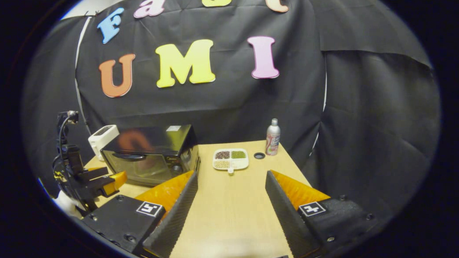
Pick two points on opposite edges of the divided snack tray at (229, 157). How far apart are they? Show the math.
Real span ≈ 15.9 cm
Edges: (212, 161), (248, 161)
Span in pixels = 248 − 212 = 36 px
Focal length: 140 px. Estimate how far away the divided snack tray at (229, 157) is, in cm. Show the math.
Depth = focal length × real span / span in pixels = 140 × 15.9 / 36 = 61.8 cm
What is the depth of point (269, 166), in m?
0.56
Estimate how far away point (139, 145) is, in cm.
40.7
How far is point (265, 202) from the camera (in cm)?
37.7
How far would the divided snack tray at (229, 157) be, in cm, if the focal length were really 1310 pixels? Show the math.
Depth = focal length × real span / span in pixels = 1310 × 15.9 / 36 = 578.6 cm
